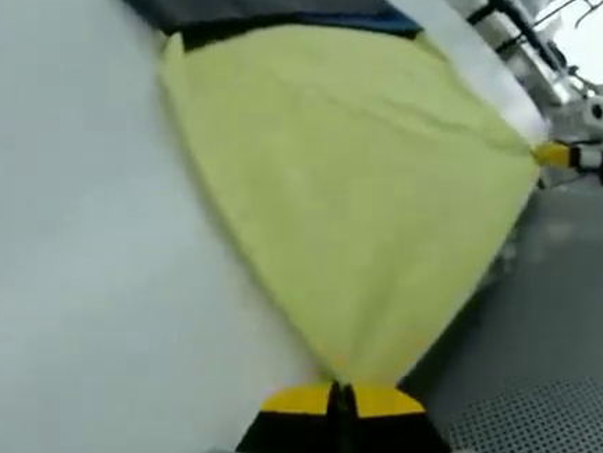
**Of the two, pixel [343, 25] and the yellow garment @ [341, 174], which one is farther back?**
pixel [343, 25]

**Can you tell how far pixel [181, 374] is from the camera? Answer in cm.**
10.4

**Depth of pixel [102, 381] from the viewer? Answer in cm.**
9.0

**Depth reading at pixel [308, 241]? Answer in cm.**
14.5

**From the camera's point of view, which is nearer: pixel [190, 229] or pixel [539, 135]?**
pixel [190, 229]

